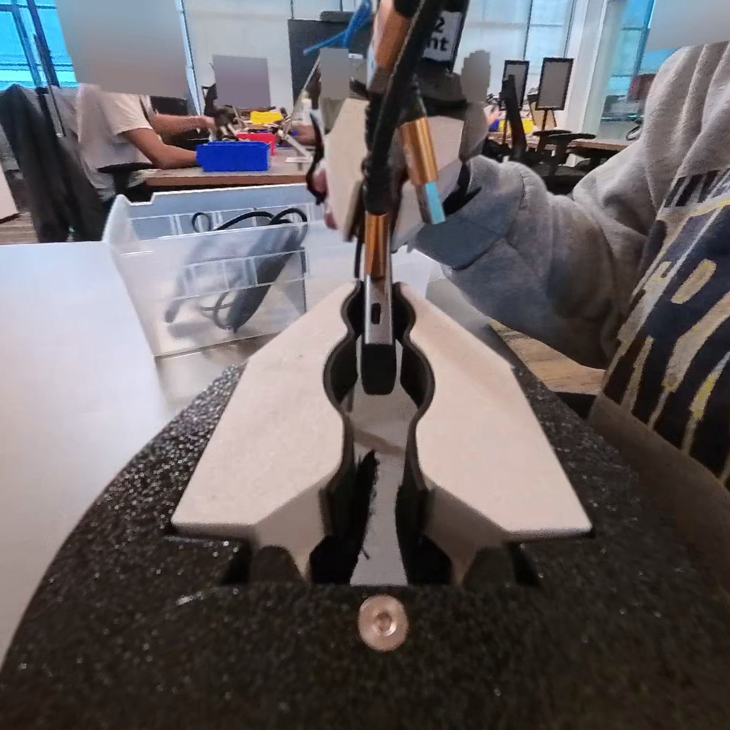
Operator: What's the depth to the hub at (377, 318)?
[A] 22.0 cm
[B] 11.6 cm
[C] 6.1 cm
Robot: B
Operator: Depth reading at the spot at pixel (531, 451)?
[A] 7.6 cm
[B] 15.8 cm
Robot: A
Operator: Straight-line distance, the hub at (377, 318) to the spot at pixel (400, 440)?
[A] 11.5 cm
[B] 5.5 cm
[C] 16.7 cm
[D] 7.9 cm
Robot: C
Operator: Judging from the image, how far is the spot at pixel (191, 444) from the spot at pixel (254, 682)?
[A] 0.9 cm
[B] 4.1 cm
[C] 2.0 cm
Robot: B
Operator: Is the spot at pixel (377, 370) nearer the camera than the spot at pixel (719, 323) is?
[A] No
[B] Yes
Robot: B
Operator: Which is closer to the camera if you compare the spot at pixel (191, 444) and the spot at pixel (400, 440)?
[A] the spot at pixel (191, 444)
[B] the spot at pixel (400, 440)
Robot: A
